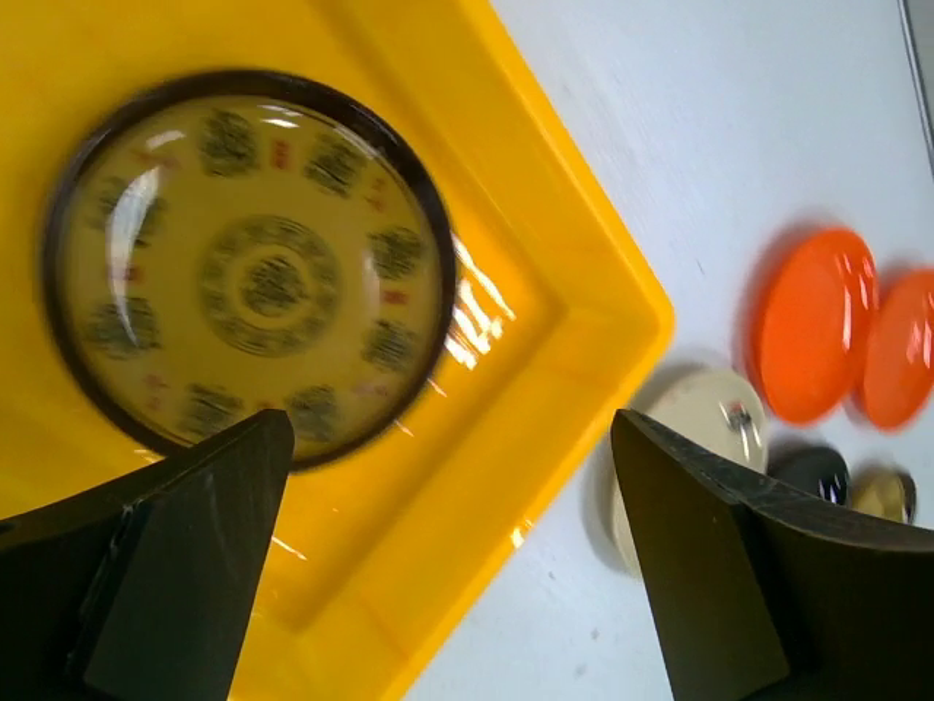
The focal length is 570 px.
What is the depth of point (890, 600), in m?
0.051
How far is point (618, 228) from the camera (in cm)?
24.2
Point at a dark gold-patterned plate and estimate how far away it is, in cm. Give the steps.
Position in the image: (248, 251)
Edge pixels: (45, 246), (454, 286)
Size in pixels = sqrt((454 - 45)^2 + (286 - 246)^2) = 411 px
True size ≈ 15.0 cm
Depth = focal length * true size / size in pixels = 570 * 15.0 / 411 = 20.8 cm
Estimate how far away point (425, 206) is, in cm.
24.4
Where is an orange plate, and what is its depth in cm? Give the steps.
Position in the image: (819, 307)
Edge pixels: (786, 420), (841, 229)
Size in pixels = sqrt((841 - 786)^2 + (420 - 229)^2) = 199 px
True size ≈ 14.5 cm
Depth = focal length * true size / size in pixels = 570 * 14.5 / 199 = 41.5 cm
